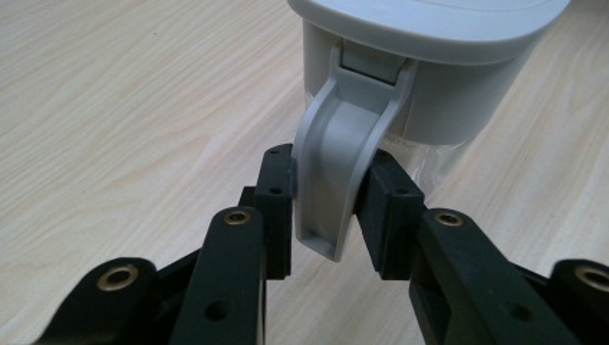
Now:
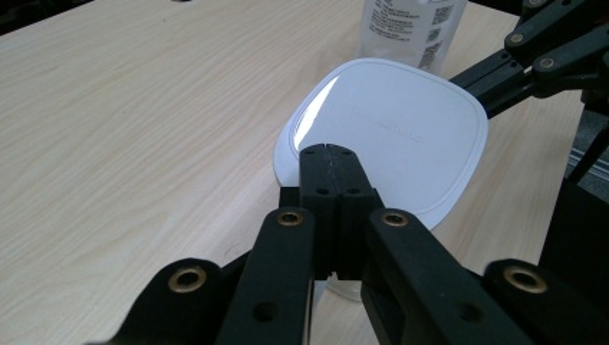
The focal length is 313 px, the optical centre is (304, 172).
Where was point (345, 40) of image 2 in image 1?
out of view
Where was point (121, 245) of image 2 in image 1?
[158, 170]
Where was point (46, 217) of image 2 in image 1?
[76, 142]
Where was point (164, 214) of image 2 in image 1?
[205, 138]
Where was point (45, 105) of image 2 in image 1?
[70, 30]
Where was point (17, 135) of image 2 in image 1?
[43, 61]
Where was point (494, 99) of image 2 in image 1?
moved
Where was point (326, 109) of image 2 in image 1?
out of view
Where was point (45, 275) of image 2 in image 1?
[77, 201]
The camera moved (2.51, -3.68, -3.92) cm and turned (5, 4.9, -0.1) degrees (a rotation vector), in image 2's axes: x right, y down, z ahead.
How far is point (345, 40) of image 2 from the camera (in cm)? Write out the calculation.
In image 1: out of view, so can't triangulate
Depth ≈ 38.8 cm
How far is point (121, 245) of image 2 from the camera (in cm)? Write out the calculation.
In image 1: (158, 170)
Lens distortion: small
Corrected for the turn = (158, 170) rotated by (-5, -4.9, 0.1) degrees = (123, 198)
Shift in y = 198 - 245 = -47 px
Pixels from centre = 198 - 172 = 26 px
Depth = (focal length × move down - pixels from centre × move ahead) / shift = (313 × (-3.68) - 26 × (-3.92)) / (-47) = (-1151.84 - (-101.92)) / (-47) = -1049.92 / (-47) = 22.3 cm
